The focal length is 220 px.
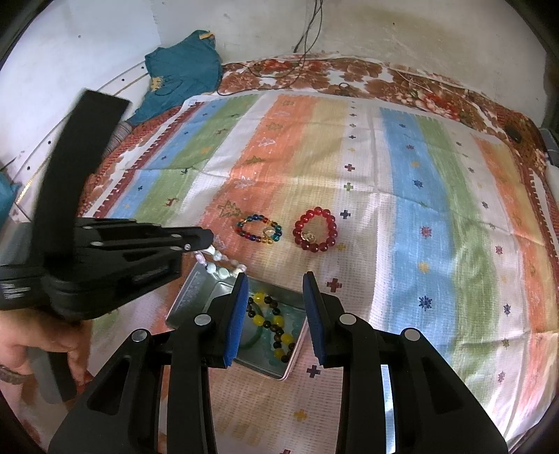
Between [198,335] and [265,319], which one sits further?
[265,319]

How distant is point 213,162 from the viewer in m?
0.439

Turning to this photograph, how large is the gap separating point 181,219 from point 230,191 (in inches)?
4.06

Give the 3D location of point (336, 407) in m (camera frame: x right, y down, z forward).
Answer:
(0.063, 0.196, 0.168)

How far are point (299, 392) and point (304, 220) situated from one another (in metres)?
0.242

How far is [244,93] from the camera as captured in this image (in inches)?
25.64

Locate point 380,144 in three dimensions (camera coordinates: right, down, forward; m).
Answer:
(0.226, -0.188, 0.415)

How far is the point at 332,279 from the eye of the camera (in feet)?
0.894

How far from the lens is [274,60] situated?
2.486ft

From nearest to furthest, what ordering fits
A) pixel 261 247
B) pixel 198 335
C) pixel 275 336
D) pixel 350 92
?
pixel 198 335 < pixel 275 336 < pixel 261 247 < pixel 350 92

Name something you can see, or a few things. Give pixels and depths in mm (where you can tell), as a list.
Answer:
- green bangle [249,340]
- floral sheet [402,73]: 577 mm
- teal garment [181,66]: 725 mm
- cable [308,38]
- yellow-and-black bead bracelet [274,321]
- silver tin [190,296]: 231 mm

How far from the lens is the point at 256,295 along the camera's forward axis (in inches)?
10.21

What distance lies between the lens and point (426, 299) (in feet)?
0.763

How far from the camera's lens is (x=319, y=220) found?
12.78 inches

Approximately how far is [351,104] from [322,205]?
409 mm

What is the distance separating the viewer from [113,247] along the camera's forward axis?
9.1 cm

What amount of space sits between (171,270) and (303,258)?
0.699 feet

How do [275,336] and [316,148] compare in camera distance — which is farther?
[316,148]
